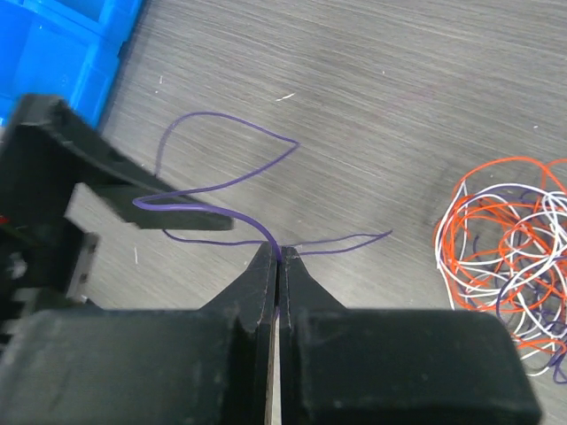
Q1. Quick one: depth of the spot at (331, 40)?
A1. 38.8 cm from the camera.

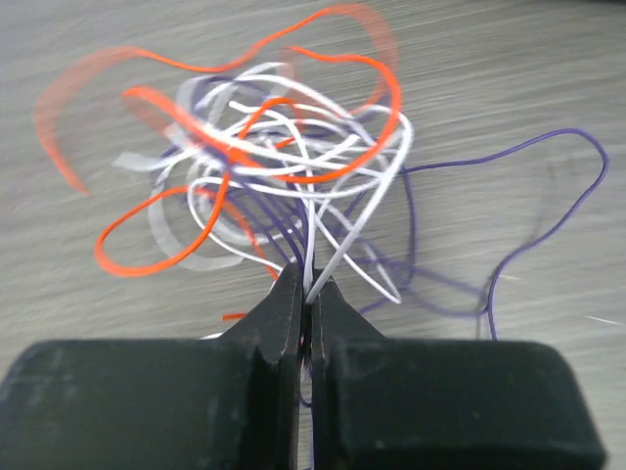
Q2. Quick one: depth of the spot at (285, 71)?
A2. 22.9 cm from the camera.

